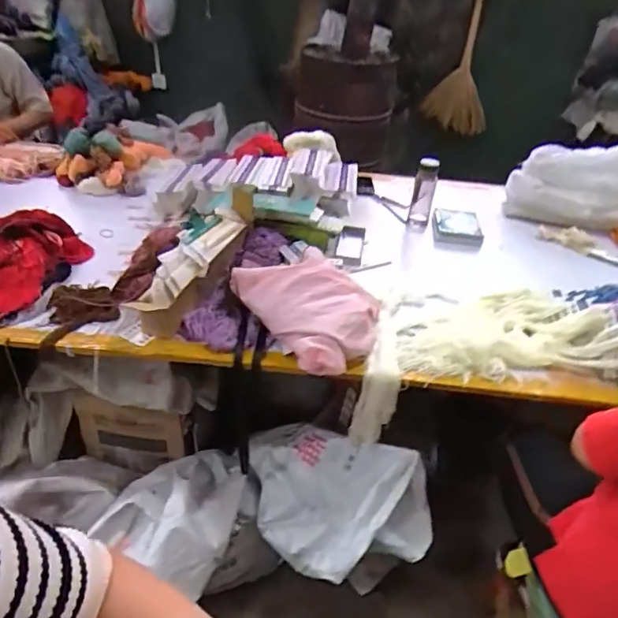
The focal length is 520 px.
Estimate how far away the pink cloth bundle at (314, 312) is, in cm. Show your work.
Endpoints: (244, 268), (339, 375)
Physical size ≈ 33.6 cm
Apparent size = √((339 − 244)² + (375 − 268)²) = 143 px
Distance = focal length × physical size ÷ apparent size = 520 × 33.6 ÷ 143 = 122.2 cm
